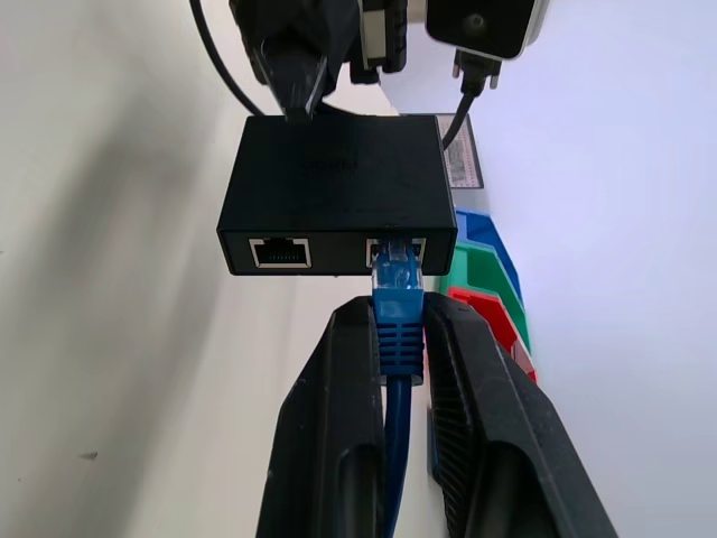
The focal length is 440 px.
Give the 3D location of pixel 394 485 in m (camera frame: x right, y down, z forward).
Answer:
(0.009, 0.048, 0.097)

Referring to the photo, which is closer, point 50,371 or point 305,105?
point 305,105

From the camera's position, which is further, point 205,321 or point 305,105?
point 205,321

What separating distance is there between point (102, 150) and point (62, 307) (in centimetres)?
8.6

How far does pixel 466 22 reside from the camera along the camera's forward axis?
0.523 ft

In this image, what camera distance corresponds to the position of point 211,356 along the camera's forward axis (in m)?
0.25

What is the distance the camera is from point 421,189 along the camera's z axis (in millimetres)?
123

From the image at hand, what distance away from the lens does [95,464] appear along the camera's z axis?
0.18 metres

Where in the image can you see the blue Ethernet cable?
(397, 326)

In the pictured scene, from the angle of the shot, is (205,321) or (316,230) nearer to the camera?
(316,230)

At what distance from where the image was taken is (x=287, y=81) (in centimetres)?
12.0

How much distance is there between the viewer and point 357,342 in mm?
81

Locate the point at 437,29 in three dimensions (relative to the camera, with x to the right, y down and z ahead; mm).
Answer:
(32, -90, 166)

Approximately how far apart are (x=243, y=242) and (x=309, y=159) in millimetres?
31

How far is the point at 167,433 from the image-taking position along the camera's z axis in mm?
212

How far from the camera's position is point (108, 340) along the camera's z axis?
0.643ft

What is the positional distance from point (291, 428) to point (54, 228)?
0.575 feet
